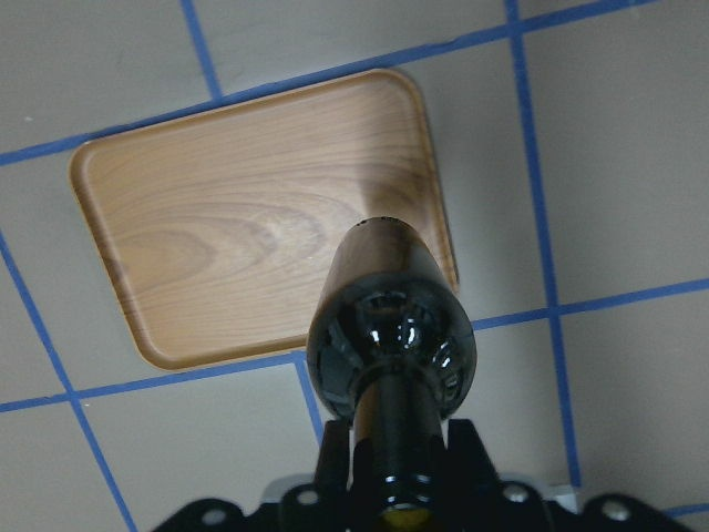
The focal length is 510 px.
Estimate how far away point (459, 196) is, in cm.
43.3
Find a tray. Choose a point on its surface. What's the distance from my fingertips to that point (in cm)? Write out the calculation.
Where the fingertips would meet: at (397, 451), depth: about 16.0 cm
Tray: at (219, 211), depth: about 44.9 cm
Ahead = object depth - fingertip depth = 44.9 - 16.0 = 28.9 cm
Right of the fingertips: about -13.4 cm
Down from the fingertips: about -10.6 cm
Total distance = sqrt(ahead^2 + right^2 + down^2) = sqrt(28.9^2 + (-13.4)^2 + (-10.6)^2) = 33.6 cm
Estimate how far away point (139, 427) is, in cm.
53.1
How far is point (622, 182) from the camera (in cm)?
42.1
